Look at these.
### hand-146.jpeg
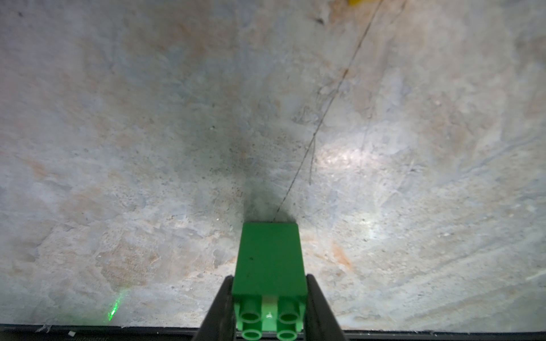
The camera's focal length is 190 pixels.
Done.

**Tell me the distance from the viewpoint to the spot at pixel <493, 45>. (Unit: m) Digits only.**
0.069

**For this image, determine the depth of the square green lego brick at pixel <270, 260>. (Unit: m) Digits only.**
0.092

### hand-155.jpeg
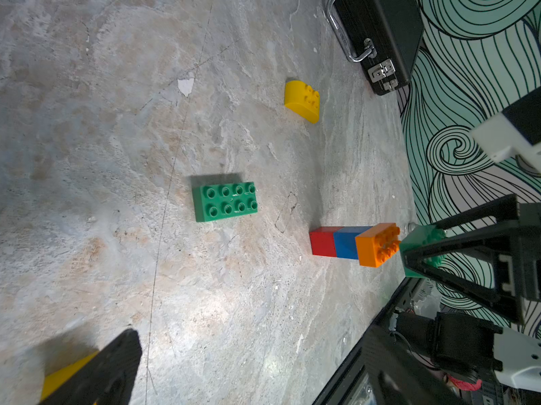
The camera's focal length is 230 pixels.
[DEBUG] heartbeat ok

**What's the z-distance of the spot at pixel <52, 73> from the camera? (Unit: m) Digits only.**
0.153

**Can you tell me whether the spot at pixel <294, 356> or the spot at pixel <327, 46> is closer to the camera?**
spot at pixel <294, 356>

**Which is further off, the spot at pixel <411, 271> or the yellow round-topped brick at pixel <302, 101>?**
yellow round-topped brick at pixel <302, 101>

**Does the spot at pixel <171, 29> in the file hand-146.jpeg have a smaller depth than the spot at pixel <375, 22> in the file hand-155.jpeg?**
yes

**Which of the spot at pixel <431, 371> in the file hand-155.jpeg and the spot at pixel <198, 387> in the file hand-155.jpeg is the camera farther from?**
spot at pixel <431, 371> in the file hand-155.jpeg

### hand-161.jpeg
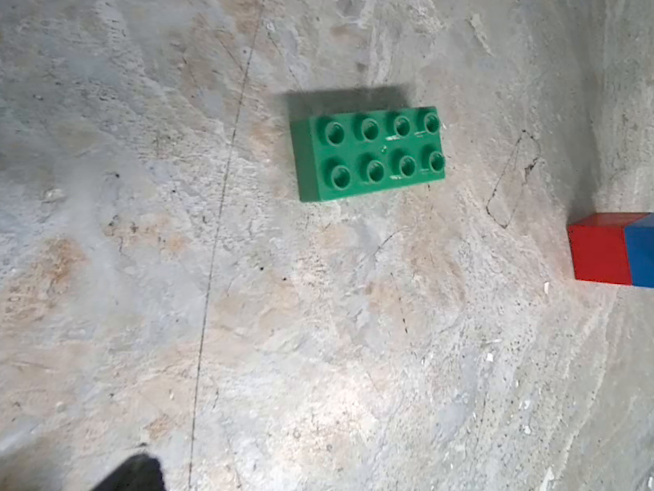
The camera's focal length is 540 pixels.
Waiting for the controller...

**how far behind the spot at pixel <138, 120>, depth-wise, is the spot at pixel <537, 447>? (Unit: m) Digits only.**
0.099

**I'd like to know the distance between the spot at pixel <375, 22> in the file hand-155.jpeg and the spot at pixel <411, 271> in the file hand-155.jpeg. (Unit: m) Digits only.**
0.403

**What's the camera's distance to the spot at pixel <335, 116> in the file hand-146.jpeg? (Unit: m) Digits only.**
0.083

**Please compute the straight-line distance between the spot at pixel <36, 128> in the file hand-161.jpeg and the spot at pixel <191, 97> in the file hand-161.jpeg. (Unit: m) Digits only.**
0.049

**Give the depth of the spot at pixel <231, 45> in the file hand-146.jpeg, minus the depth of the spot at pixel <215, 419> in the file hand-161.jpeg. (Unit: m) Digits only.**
-0.151

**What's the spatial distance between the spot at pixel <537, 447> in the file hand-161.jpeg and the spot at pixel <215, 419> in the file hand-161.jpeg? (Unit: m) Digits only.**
0.182

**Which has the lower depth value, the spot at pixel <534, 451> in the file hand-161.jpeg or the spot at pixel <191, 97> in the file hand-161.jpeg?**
spot at pixel <191, 97> in the file hand-161.jpeg

